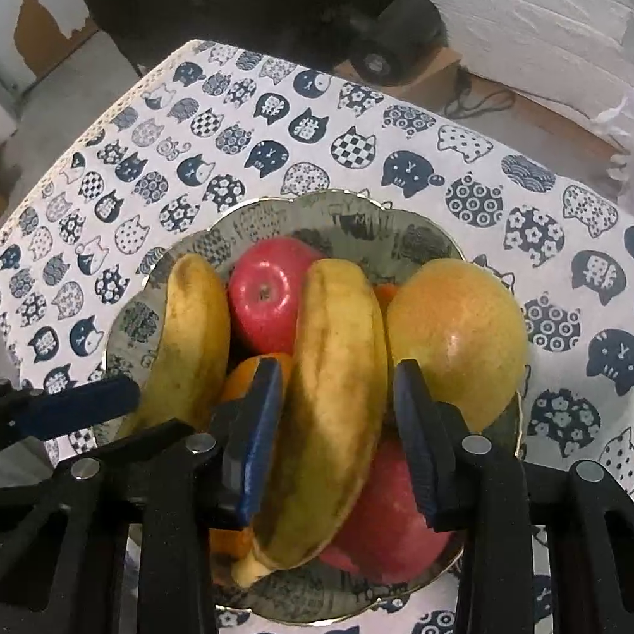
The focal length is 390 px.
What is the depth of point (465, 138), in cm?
26.3
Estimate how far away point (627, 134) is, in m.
0.457
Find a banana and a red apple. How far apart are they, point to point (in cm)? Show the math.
Banana: at (335, 402), depth ≈ 11.4 cm
Red apple: at (265, 285), depth ≈ 20.5 cm
Gap across the image ≈ 5.0 cm
Depth gap = 20.5 - 11.4 = 9.1 cm
Straight-line distance = √(gap across the image² + depth gap²) = √(5.0² + 9.1²) = 10.4 cm
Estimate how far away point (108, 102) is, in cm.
123.0
